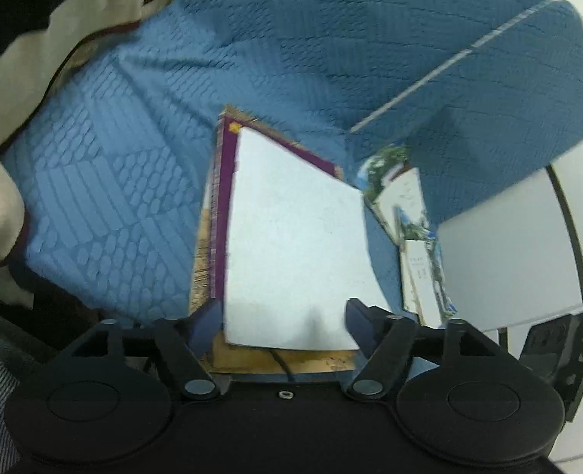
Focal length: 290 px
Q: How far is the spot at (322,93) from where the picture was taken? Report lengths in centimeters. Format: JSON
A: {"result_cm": 42.0}
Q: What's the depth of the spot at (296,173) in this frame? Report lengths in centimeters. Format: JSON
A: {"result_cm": 28.8}
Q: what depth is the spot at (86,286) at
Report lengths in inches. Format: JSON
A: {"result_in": 6.3}
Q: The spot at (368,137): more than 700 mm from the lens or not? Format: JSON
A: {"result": false}
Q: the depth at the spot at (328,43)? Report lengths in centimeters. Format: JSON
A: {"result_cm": 37.0}
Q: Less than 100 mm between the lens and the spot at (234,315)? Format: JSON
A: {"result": false}
